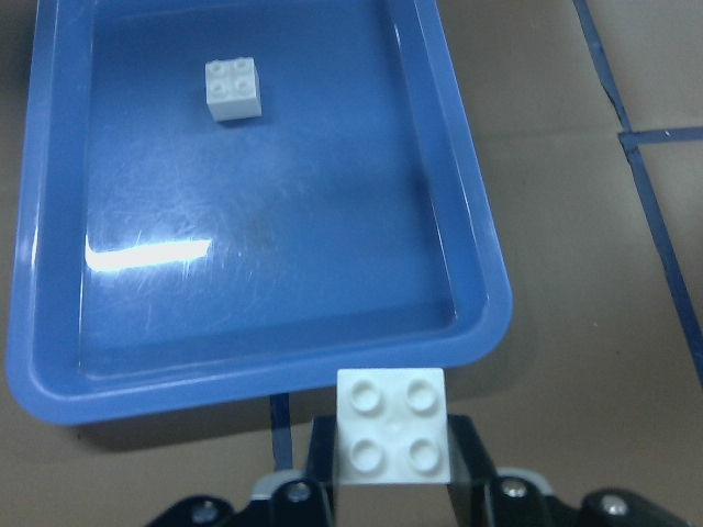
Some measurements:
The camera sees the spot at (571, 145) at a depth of 33.5 cm.
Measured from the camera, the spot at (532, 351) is 28.8 cm away.
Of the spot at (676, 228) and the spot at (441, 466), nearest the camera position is the spot at (441, 466).
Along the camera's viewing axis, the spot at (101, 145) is 33.6 cm out.
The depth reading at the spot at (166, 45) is 36.5 cm.
